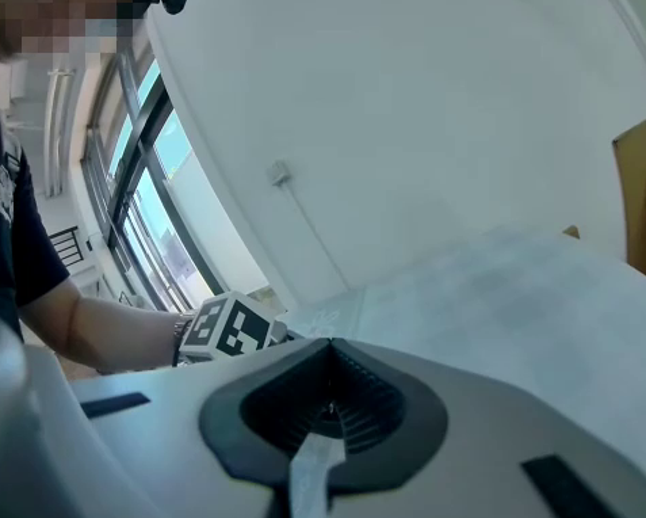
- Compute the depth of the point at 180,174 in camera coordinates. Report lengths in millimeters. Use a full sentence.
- From the viewpoint of this photo, the point at 180,174 is 1524 millimeters away.
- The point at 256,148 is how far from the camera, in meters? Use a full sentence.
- The range from the camera to the point at 256,148 is 0.815 meters.
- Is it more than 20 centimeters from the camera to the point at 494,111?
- yes
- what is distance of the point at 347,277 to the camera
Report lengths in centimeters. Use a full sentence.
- The distance from the camera to the point at 347,277 is 90.5 centimeters.
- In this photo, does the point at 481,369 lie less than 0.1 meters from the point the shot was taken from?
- no
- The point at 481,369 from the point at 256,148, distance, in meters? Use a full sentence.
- The straight-line distance between the point at 481,369 and the point at 256,148 is 1.002 meters.
